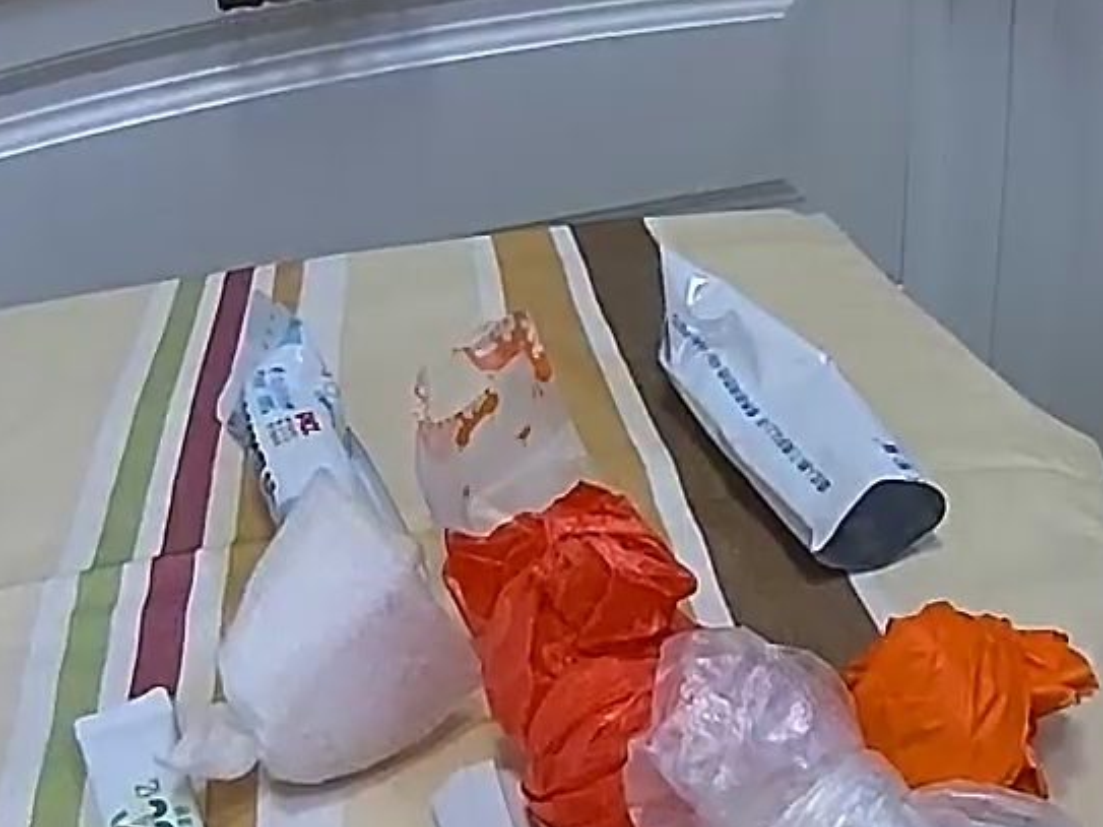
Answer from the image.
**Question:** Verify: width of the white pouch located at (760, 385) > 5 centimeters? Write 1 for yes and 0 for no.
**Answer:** 0

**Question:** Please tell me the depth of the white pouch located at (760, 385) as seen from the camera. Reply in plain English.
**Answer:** About 33.0 centimeters from the camera.

